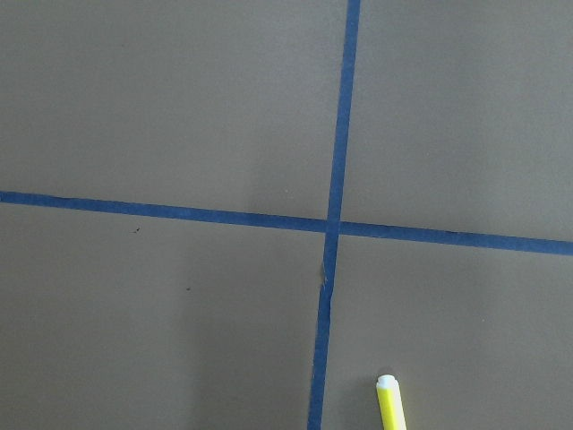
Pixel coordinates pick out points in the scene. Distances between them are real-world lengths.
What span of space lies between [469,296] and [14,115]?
406 mm

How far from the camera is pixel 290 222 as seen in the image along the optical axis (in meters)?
0.326

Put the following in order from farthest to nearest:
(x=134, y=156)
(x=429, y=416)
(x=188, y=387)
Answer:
(x=134, y=156) → (x=188, y=387) → (x=429, y=416)

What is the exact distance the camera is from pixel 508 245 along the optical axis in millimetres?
307

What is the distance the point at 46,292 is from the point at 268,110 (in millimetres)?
238

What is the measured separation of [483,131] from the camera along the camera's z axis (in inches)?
12.45

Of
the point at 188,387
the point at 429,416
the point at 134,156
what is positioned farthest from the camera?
the point at 134,156

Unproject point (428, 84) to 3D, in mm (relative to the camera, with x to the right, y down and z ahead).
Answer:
(110, -101, 324)

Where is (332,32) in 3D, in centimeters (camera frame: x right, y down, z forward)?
(3.7, -14.7, 33.7)

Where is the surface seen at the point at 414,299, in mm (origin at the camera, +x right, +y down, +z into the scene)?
(96, 65, 310)

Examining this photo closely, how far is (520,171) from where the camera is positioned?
12.22 inches

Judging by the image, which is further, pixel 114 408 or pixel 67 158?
pixel 67 158

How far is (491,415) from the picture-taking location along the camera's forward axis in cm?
29.7

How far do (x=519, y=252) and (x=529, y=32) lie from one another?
0.170 m

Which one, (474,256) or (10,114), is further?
(10,114)

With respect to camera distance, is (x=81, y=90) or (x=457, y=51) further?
(x=81, y=90)

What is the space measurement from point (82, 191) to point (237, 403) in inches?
8.44

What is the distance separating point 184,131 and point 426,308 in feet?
0.777

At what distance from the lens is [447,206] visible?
0.314 metres

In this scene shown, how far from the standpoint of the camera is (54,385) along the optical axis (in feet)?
1.100

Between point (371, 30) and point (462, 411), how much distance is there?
300 mm

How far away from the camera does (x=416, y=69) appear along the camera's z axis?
0.326 metres

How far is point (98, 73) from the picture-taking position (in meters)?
0.356
